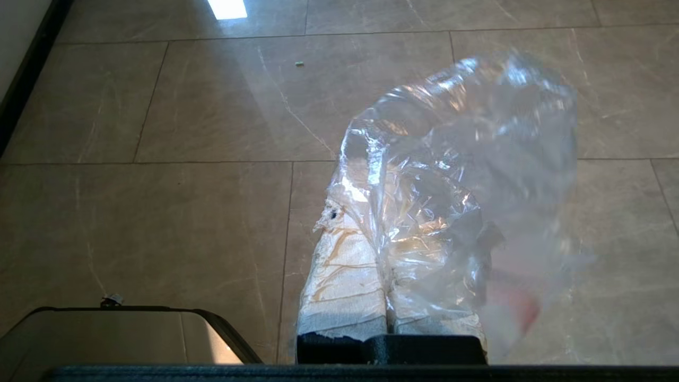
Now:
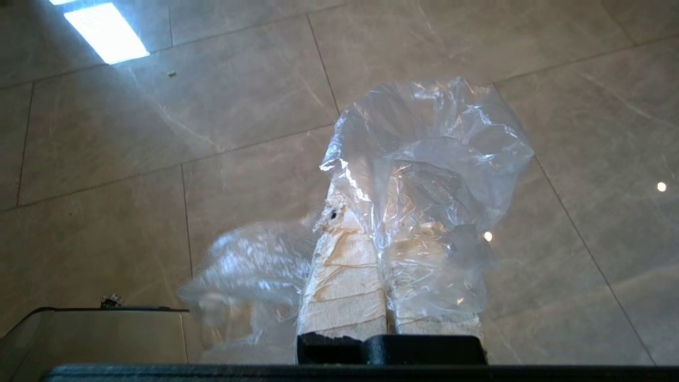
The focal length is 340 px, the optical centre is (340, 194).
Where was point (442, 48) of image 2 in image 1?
[595, 103]
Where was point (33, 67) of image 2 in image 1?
[171, 26]
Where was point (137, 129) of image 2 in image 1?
[255, 113]
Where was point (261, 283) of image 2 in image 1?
hidden
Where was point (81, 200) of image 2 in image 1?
[191, 172]
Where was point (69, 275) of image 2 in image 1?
[167, 245]
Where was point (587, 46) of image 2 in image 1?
out of view
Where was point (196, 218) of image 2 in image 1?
[297, 223]
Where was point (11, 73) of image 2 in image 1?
[151, 29]
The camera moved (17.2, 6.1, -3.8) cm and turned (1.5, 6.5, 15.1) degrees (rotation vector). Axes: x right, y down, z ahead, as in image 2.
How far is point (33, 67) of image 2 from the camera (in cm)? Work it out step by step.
Same point in image 1: (171, 26)
Lens distortion: small
Corrected for the turn = (171, 26) rotated by (-1.5, -6.5, -15.1) degrees = (82, 83)
Parallax in x = 82 − 33 = 49 px
Pixels from centre = 82 − 340 = -258 px
Depth = (focal length × move right − pixels from centre × move ahead) / parallax = (340 × 17.2 − (-258) × (-3.8)) / 49 = (5848 − 980.4) / 49 = 4867.6 / 49 = 99.3 cm
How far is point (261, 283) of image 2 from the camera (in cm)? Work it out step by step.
Same point in image 1: hidden, so can't triangulate
Depth by eye ≈ 68.9 cm
